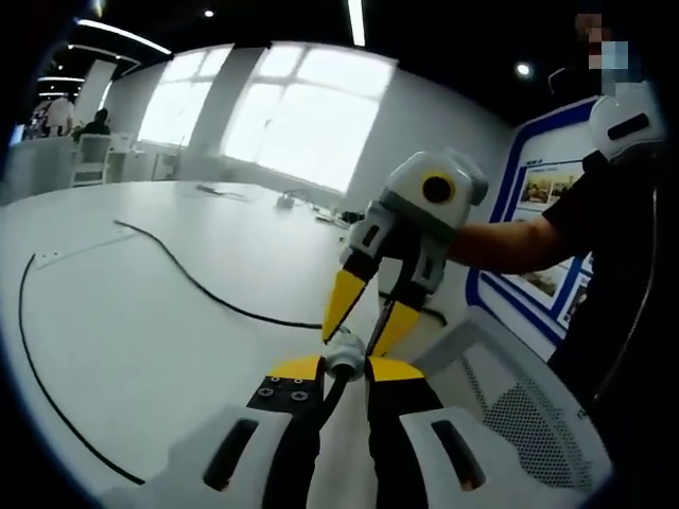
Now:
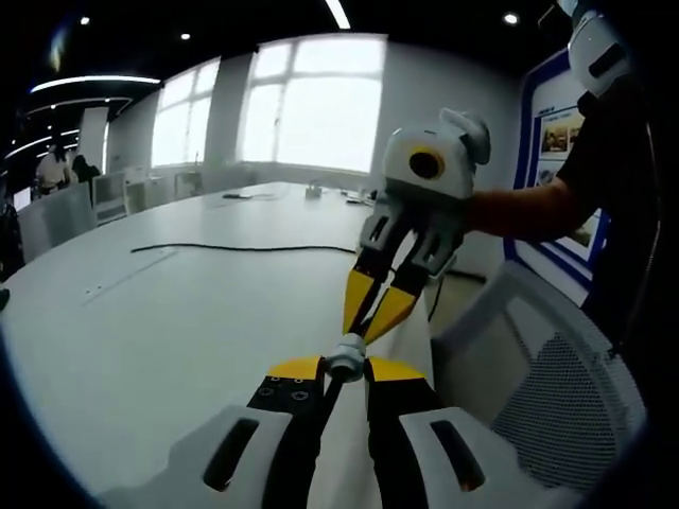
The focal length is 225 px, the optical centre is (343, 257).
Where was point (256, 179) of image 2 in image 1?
[233, 177]
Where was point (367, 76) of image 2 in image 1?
[366, 97]
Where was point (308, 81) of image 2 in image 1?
[308, 89]
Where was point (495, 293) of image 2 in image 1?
[456, 337]
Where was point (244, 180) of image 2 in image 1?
[221, 175]
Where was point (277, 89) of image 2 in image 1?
[277, 90]
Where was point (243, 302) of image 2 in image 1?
[195, 304]
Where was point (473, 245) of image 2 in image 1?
hidden
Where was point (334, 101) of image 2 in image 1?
[328, 115]
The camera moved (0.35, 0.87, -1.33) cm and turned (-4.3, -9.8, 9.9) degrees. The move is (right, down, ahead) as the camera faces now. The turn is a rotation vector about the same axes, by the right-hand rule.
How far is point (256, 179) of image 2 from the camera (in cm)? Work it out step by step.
Same point in image 1: (233, 177)
Lens distortion: too large to triangulate
Depth by eye ≈ 265.9 cm
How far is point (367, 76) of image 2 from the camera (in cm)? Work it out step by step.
Same point in image 1: (366, 97)
Lens distortion: too large to triangulate
Depth by eye ≈ 192.3 cm
